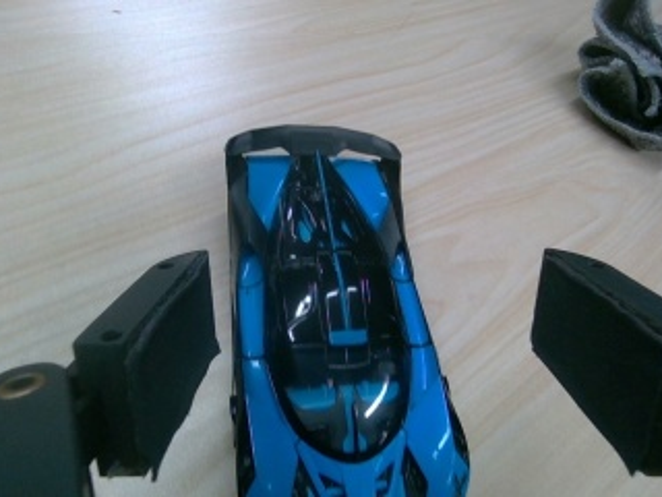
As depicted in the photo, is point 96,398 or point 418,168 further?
point 418,168

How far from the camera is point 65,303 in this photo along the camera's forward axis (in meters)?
0.154

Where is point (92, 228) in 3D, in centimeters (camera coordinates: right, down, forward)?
(-9.1, -0.8, 17.1)

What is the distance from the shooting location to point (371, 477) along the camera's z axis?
4.84 inches

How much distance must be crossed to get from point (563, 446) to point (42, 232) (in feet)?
0.680

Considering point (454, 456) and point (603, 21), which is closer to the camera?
point (454, 456)

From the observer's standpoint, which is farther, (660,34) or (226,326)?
(660,34)

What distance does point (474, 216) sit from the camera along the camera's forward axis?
0.216m

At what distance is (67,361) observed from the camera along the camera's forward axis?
0.143m

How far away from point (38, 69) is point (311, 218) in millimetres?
161

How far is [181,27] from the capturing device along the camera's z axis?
0.818 feet

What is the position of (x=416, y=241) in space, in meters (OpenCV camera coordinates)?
(0.038, -0.003, 0.200)

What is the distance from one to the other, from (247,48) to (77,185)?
0.125 m

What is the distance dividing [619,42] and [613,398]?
0.872ft

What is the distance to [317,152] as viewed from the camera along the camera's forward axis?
170 millimetres

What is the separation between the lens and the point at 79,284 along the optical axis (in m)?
0.158

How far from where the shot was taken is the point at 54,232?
16.7cm

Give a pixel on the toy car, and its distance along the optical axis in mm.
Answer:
(340, 342), 136 mm
